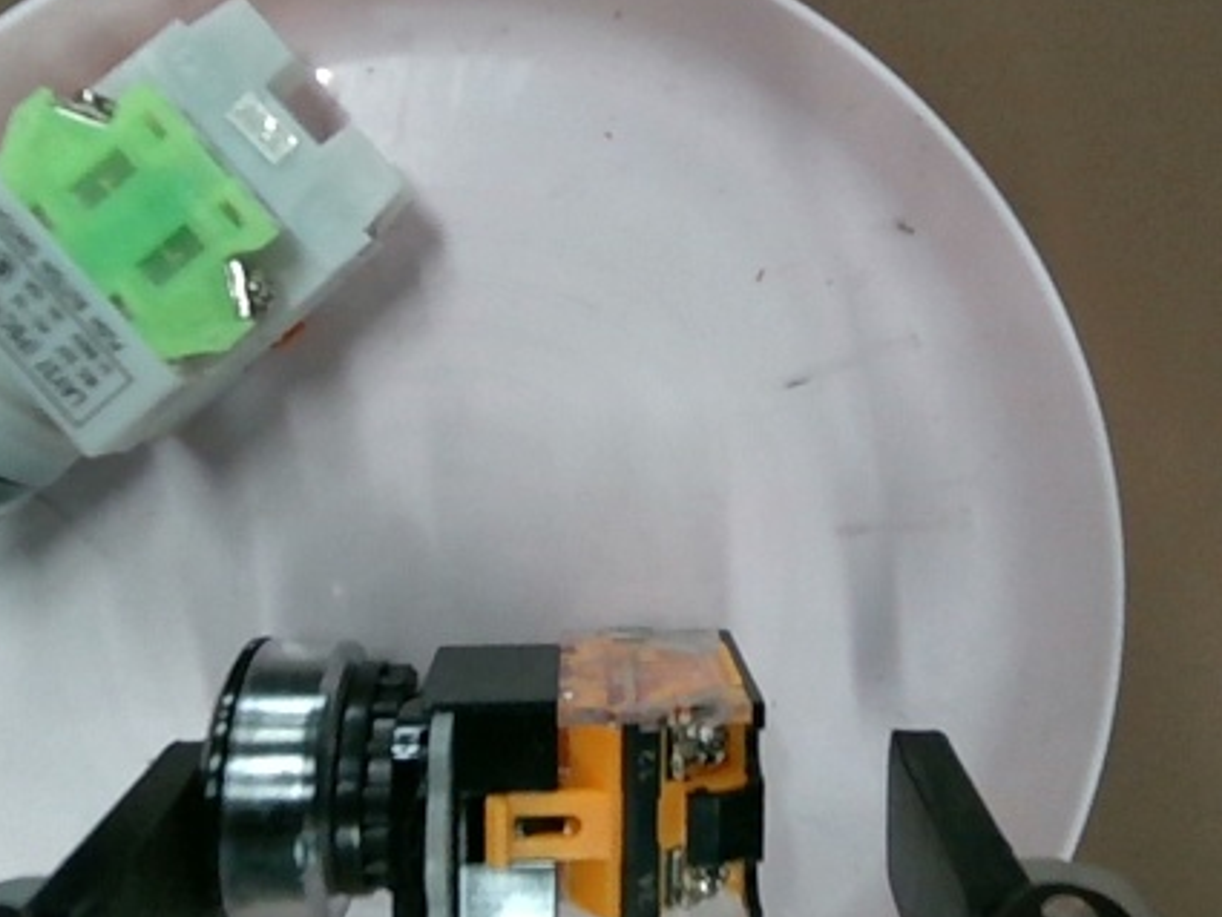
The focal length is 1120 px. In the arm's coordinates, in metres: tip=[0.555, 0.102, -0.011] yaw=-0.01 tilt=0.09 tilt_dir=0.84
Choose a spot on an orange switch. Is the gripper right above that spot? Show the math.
Orange switch: at (573, 797)
Going straight down, the gripper lands at: (565, 761)
Offset right in the image ≈ 0.002 m
Offset up in the image ≈ 0.010 m, after correcting for the viewing angle (in raw pixels, the point is below the landing spot)
Image right, in the arm's axes = (cos(yaw), sin(yaw)) = (cos(-0.01), sin(-0.01)) = (1.000, -0.010)
Image up, in the arm's axes = (-sin(yaw), cos(yaw)) = (0.010, 1.000)
Move = offset right · image right + offset up · image up = 0.002 · (1.000, -0.010) + 0.010 · (0.010, 1.000) = (0.002, 0.010) m
Goal = tip + move = (0.555, 0.102) + (0.002, 0.010) = (0.557, 0.112) m
Distance to move = √(0.002² + 0.010²) = 0.010 m
Lined up (within 0.02 m)? 0.010 < 0.02, so yes
